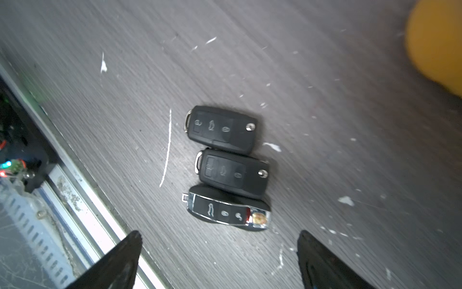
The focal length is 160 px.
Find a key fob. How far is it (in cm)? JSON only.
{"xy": [220, 128], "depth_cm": 14.1}
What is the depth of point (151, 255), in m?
0.182
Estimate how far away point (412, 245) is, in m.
0.127
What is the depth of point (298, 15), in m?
0.139
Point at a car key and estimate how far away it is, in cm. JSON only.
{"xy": [214, 206], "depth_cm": 14.0}
